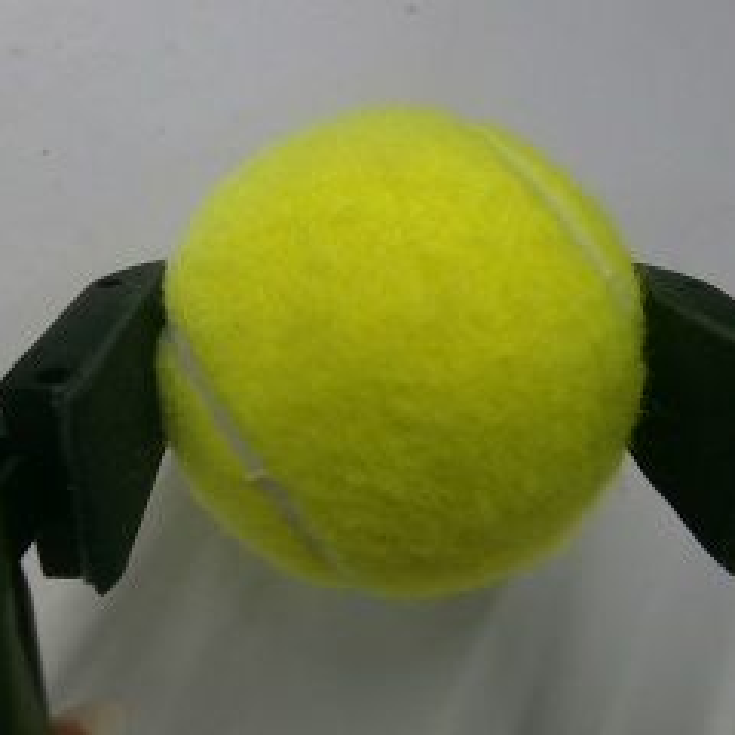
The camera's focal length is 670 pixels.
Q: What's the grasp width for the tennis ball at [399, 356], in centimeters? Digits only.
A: 6.7
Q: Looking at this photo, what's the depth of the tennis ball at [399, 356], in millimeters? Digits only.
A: 79
